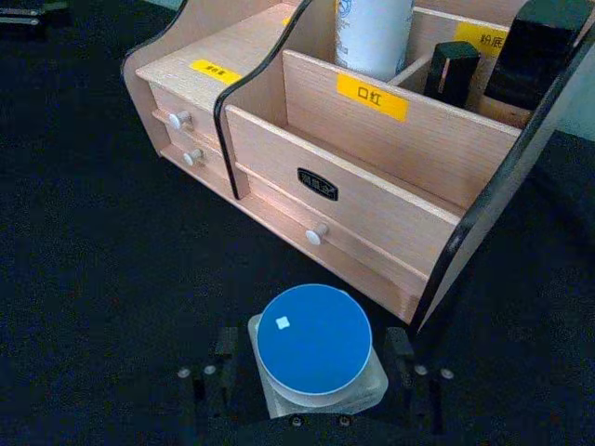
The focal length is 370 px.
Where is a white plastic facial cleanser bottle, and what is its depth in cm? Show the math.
Pixel: (373, 27)
Edges: (337, 40), (407, 40)
Size in pixels = 407 - 337 = 70 px
Actual size ≈ 4.3 cm
Depth = focal length * actual size / size in pixels = 370 * 4.3 / 70 = 22.7 cm
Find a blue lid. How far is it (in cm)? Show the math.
Pixel: (314, 332)
Edges: (257, 339), (371, 339)
Size in pixels = 371 - 257 = 114 px
Actual size ≈ 5.2 cm
Depth = focal length * actual size / size in pixels = 370 * 5.2 / 114 = 16.9 cm
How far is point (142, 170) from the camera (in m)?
0.34
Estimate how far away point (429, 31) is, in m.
0.23
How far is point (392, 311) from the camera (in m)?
0.23
